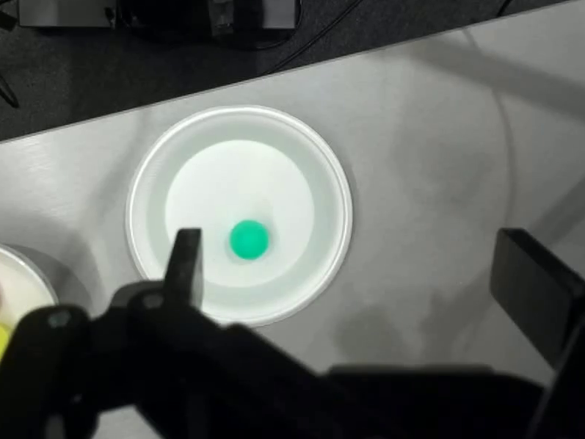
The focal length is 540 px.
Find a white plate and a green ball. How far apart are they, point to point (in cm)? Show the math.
White plate: pixel (240, 166), depth ≈ 55.0 cm
Green ball: pixel (249, 232), depth ≈ 52.5 cm
Difference in the image plane ≈ 6.6 cm
Depth difference = 55.0 − 52.5 = 2.5 cm
Total distance = √(difference in the image plane² + depth difference²) = √(6.6² + 2.5²) = 7.1 cm
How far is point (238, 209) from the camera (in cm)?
55.4
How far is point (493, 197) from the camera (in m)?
0.566
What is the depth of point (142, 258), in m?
0.538
